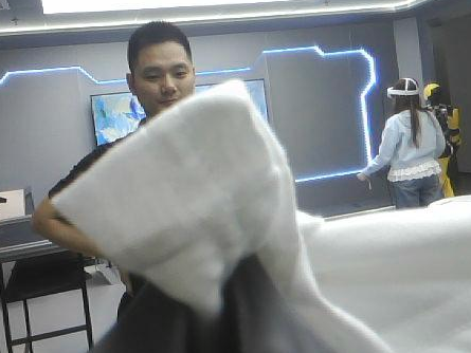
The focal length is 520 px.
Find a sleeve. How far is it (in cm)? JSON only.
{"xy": [390, 135], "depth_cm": 352.7}
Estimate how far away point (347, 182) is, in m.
5.953
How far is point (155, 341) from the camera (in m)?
0.075
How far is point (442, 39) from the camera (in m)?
5.969
